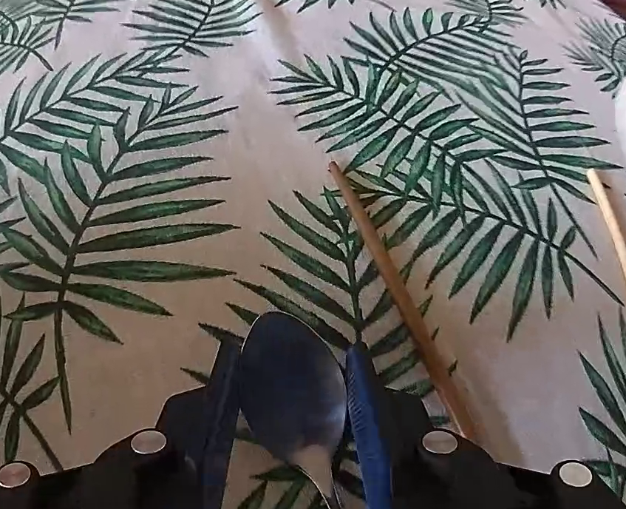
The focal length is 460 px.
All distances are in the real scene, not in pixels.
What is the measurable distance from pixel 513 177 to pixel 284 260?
10.6 centimetres

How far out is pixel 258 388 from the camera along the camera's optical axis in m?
0.12

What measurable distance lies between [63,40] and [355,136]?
18.1 cm

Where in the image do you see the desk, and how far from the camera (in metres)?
(148,110), 0.184 metres

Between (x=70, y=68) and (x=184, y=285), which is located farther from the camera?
(x=70, y=68)

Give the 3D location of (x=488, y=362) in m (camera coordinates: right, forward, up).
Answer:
(0.057, 0.137, -0.035)

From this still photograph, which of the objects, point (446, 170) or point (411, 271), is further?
point (446, 170)

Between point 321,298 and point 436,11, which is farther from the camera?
point 436,11

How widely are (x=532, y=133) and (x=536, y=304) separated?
9.6 cm

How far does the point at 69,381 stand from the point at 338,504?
0.09 m

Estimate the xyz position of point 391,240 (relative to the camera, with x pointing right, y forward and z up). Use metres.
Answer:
(0.028, 0.159, 0.005)

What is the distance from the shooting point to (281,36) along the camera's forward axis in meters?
0.22

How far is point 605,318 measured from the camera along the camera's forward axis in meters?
0.15

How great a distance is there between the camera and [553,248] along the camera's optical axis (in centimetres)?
16.4

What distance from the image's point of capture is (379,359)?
135 millimetres

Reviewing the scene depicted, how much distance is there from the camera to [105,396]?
0.12 metres

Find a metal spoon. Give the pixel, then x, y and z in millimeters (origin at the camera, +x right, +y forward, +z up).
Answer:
[293,399], at (-5, 120, -40)

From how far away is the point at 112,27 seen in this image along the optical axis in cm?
22.1

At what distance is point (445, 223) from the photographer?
16.5cm
